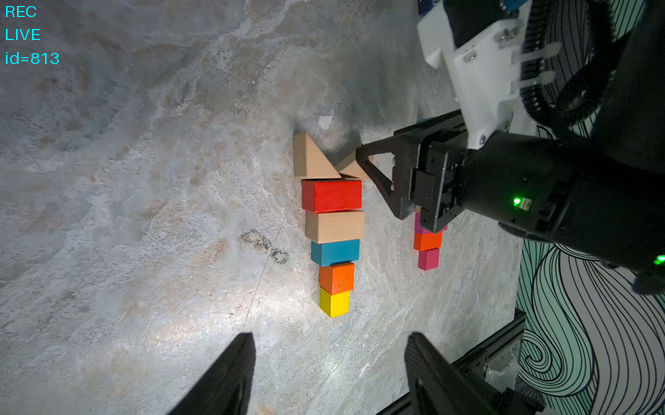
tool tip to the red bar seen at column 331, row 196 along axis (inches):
6.2
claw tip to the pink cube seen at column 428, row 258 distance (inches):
11.7
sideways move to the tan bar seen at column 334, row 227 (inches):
right: 0.3
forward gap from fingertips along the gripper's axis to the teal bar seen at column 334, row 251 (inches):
5.7
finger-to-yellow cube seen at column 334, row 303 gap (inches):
6.7
